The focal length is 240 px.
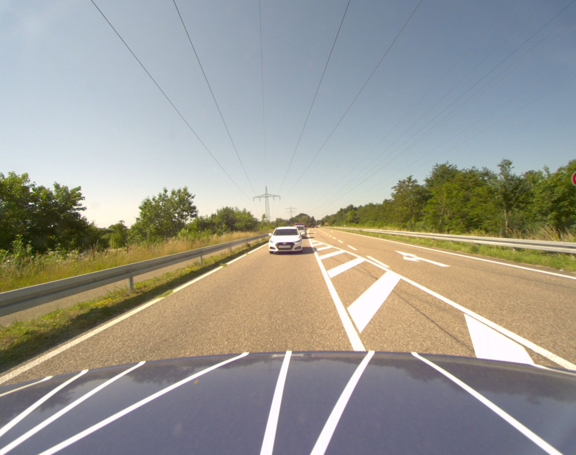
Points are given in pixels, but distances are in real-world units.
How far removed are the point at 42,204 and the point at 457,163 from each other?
51.3 metres

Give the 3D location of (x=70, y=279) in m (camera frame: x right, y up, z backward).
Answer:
(-6.79, -1.63, -7.65)

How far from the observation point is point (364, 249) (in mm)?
15162

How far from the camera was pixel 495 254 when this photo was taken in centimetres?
955

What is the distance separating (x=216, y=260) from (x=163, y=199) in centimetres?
2137

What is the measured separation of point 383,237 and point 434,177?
26.9 metres

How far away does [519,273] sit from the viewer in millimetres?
7220

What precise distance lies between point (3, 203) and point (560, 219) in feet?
106

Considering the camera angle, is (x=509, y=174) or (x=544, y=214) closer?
(x=544, y=214)

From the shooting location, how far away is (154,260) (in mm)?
11788

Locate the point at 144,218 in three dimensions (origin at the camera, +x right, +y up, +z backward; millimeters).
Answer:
(-16031, 1039, -27315)

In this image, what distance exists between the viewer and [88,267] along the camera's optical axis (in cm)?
918

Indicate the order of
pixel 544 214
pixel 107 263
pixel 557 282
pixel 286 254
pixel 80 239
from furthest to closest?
pixel 80 239, pixel 544 214, pixel 286 254, pixel 107 263, pixel 557 282

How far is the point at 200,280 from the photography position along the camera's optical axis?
25.8 feet

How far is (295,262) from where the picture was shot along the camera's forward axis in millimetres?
10969

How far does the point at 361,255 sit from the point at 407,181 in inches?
1255

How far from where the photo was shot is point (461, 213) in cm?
2597

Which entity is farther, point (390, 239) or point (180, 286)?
point (390, 239)

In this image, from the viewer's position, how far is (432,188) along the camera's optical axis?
121 feet

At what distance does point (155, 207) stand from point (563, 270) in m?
31.6

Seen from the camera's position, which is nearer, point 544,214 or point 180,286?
point 180,286

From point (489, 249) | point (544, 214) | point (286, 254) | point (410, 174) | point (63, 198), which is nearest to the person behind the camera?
point (489, 249)

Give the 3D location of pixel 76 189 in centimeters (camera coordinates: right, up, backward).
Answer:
(-1462, 258, -1696)
